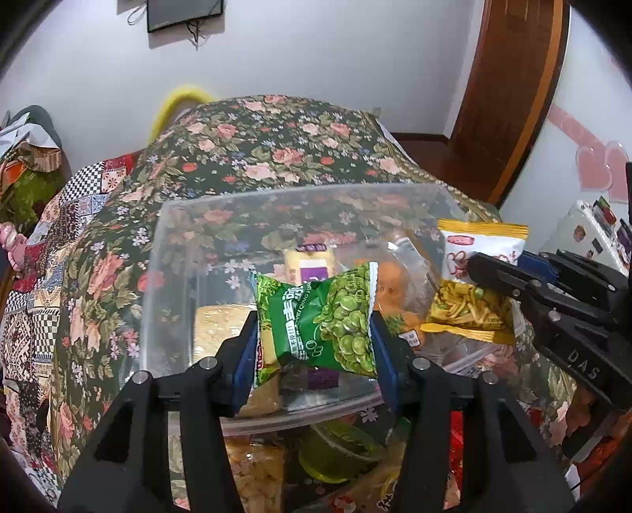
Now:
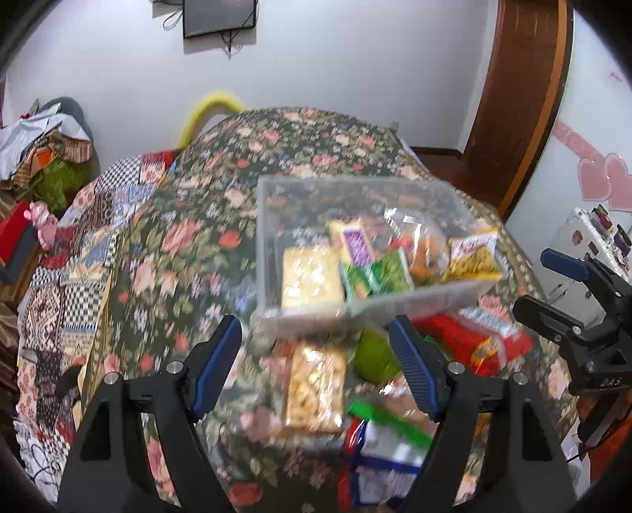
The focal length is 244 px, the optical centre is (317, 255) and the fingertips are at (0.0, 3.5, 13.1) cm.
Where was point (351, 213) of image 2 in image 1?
[311, 228]
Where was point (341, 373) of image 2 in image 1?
[277, 479]
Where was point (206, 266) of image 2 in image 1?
[123, 319]
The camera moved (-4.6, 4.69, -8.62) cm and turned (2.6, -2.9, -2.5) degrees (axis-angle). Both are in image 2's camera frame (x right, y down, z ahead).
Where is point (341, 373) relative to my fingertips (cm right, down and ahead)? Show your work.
Match in image 1: (277, 479)
Lens distortion: too large to triangulate
Estimated depth ≈ 18.0 cm
Right of the camera ≈ 1.9 cm
Down from the camera ≈ 9.6 cm
From the fingertips = (right, down, depth) − fingertips = (1.9, 9.6, 18.0) − (0.0, 3.5, 13.1) = (1.9, 6.1, 4.9) cm
Between the fingers? no
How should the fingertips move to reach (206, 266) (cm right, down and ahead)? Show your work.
Match in image 1: (123, 319)
Lens distortion: too large to triangulate
Estimated depth ≈ 26.0 cm
Right of the camera ≈ -12.8 cm
Down from the camera ≈ 1.3 cm
From the fingertips = (right, down, depth) − fingertips = (-12.8, 1.3, 26.0) − (0.0, 3.5, 13.1) = (-12.8, -2.2, 12.9) cm
Between the fingers? no
